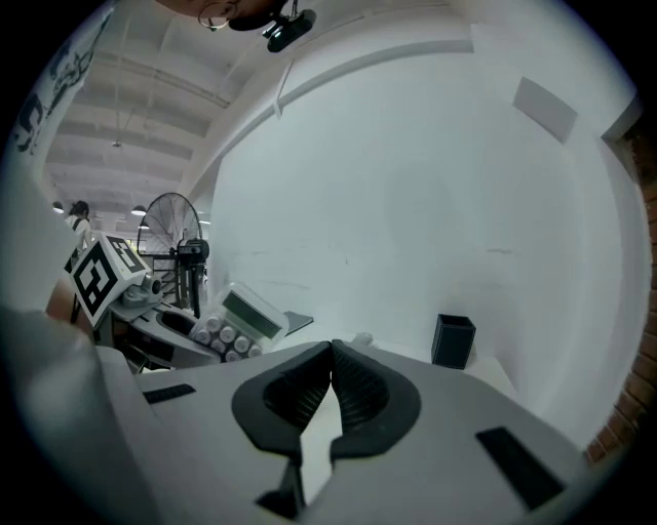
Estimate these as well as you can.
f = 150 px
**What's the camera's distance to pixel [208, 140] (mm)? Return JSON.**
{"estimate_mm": 1860}

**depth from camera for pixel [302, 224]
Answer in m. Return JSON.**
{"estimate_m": 0.688}

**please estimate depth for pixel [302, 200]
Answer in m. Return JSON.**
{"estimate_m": 0.694}

